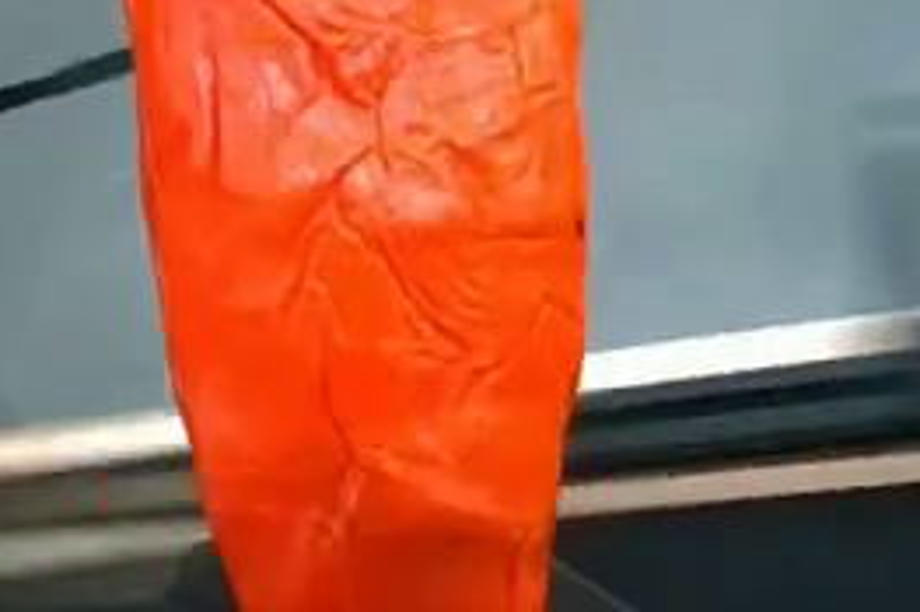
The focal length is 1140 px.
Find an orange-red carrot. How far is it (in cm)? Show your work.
Pixel: (362, 299)
Edges: (187, 428), (568, 421)
Span in the image = √((568 − 187)² + (428 − 421)²) = 381 px
True span ≈ 2.6 cm
Depth = focal length × true span ÷ span in the image = 1140 × 2.6 ÷ 381 = 7.8 cm
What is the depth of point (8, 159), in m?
2.042
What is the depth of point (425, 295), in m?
0.074
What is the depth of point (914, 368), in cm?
28.9
